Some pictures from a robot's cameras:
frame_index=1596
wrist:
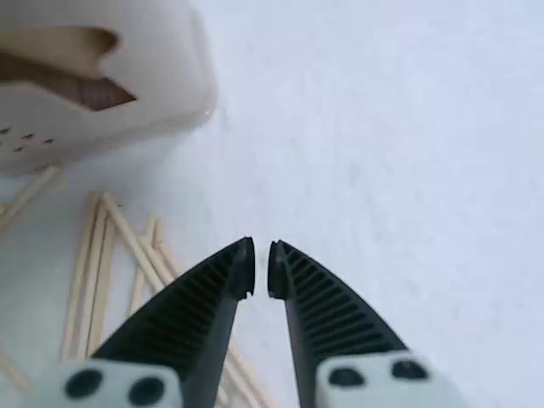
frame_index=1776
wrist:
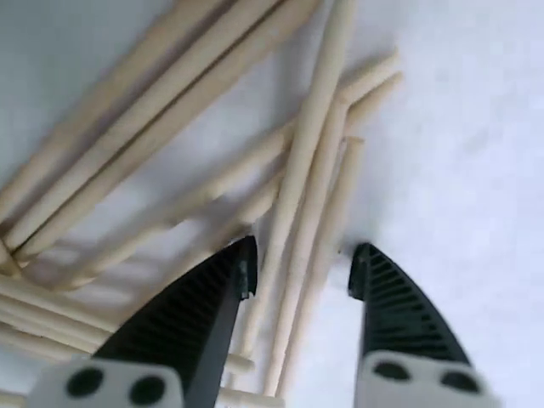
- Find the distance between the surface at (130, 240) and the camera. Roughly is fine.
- 12 cm
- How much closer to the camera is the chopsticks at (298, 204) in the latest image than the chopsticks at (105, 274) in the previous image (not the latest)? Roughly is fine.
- 11 cm
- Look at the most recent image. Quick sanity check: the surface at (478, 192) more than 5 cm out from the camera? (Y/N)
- Y
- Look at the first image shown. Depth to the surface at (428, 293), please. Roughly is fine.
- 22 cm
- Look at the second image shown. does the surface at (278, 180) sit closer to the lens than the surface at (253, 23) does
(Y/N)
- N
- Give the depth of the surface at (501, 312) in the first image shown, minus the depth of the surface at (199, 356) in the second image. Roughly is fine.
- 14 cm
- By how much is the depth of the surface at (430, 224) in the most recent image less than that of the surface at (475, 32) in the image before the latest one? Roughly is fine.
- 12 cm
